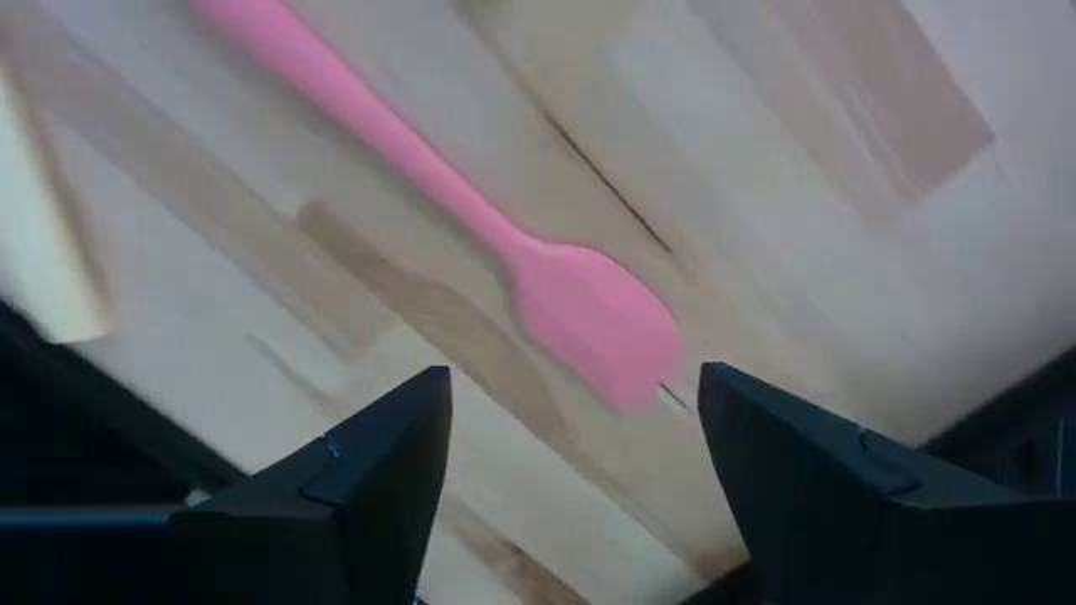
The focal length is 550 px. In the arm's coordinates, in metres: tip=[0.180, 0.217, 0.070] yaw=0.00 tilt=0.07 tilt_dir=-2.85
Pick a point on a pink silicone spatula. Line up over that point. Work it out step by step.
Pink silicone spatula: at (579, 316)
Spot straight below the gripper: (582, 262)
Gap right in the picture ≈ -0.001 m
Gap up in the picture ≈ -0.020 m
Picture right, in the arm's axes = (cos(yaw), sin(yaw)) = (cos(0.00), sin(0.00)) = (1.000, 0.000)
Picture up, in the arm's axes = (-sin(yaw), cos(yaw)) = (0.000, 1.000)
Move = gap right × picture right + gap up × picture up = -0.001 × (1.000, 0.000) + (-0.020) × (0.000, 1.000) = (-0.001, -0.020) m
Goal = tip + move = (0.180, 0.217) + (-0.001, -0.020) = (0.179, 0.197) m
Distance to move = √((-0.001)² + (-0.020)²) = 0.02002 m
Lined up before the move (within 0.02 m)? 0.02002 ≥ 0.02, so no
